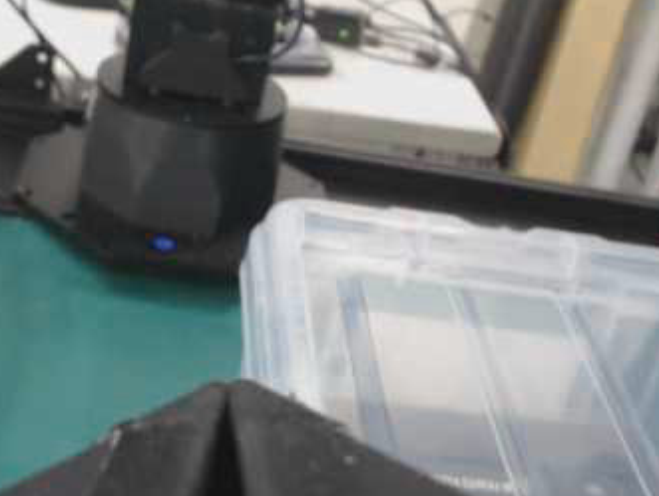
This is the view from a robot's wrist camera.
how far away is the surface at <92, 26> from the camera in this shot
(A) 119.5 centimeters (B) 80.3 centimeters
A
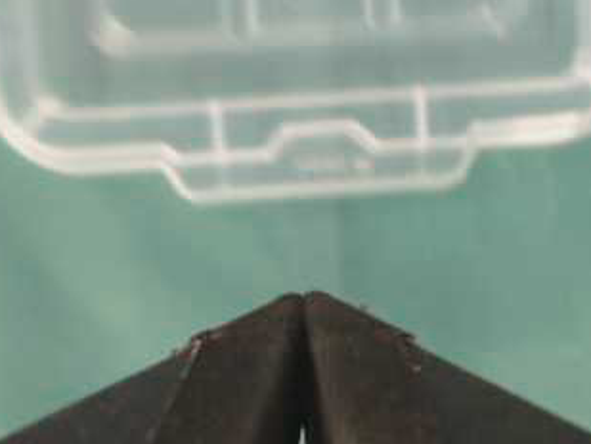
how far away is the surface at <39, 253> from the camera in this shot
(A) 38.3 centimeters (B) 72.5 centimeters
A
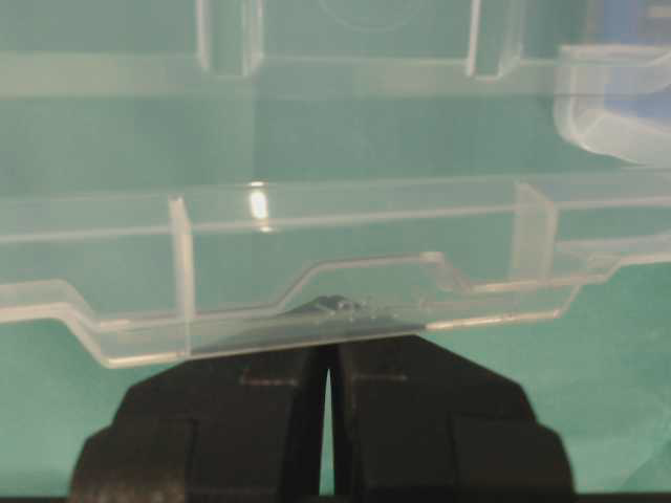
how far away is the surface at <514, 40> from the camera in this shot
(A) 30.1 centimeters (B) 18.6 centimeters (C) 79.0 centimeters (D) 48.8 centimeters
A
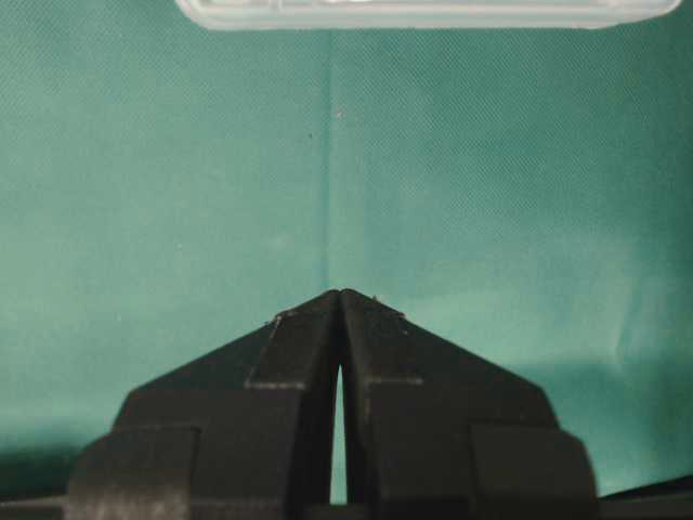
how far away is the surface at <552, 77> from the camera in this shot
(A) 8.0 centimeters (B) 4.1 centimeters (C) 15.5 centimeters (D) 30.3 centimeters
D
